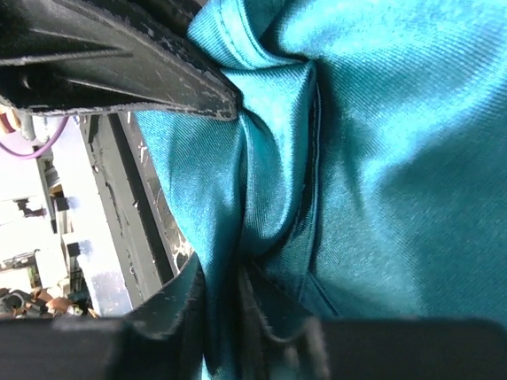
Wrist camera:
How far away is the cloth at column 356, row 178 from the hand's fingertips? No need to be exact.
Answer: 0.07m
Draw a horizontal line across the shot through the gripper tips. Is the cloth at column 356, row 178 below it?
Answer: no
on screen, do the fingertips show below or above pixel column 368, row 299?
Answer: above
